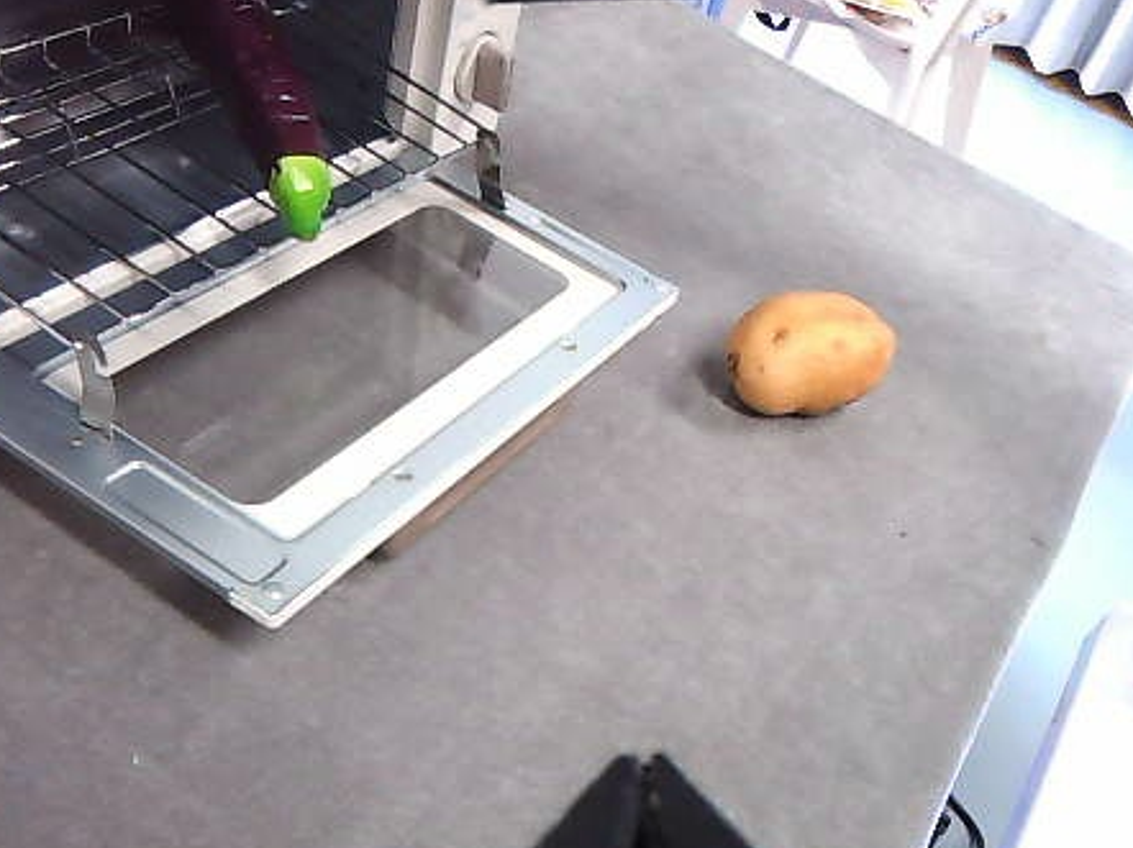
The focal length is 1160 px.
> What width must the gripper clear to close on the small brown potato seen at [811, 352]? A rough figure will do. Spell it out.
sixty-one millimetres
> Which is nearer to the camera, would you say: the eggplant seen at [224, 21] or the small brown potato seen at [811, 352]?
the eggplant
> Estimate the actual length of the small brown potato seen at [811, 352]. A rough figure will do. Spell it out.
eighty-seven millimetres
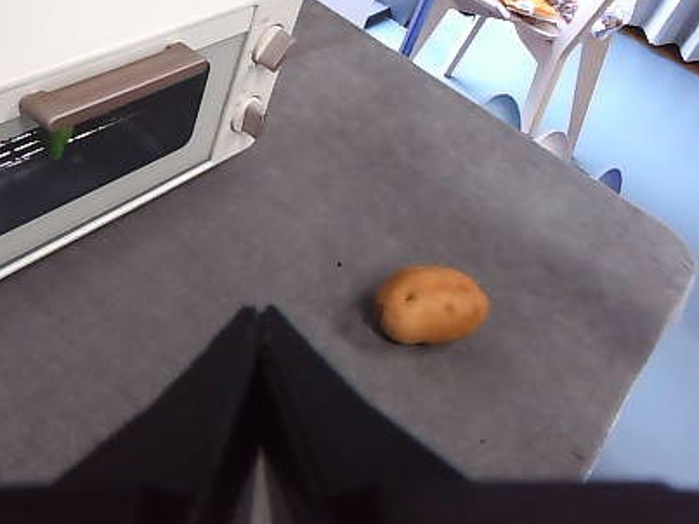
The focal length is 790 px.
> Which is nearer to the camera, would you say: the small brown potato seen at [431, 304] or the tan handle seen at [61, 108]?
the tan handle
